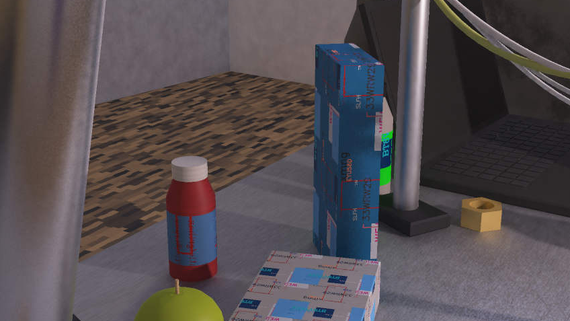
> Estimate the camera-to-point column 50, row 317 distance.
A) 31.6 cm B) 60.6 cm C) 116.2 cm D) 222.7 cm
A
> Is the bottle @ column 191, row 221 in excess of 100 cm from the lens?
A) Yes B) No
B
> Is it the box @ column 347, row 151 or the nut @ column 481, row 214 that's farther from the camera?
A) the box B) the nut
B
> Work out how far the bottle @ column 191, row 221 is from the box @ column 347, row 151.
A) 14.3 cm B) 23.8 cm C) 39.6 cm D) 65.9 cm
A
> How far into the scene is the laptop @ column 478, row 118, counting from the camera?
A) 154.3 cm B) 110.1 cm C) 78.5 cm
B
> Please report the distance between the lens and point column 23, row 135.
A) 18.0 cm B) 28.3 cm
B
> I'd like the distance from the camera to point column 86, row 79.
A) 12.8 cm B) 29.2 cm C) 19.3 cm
B
